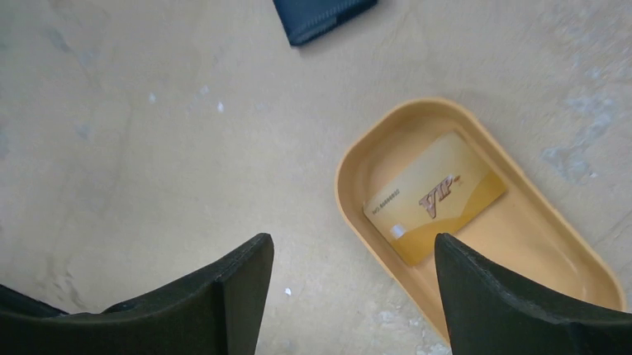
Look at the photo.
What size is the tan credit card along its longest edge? Approx. 8.5 centimetres
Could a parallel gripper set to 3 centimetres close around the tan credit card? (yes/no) No
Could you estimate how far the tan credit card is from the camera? Approx. 24.7 centimetres
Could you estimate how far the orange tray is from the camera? Approx. 24.3 centimetres
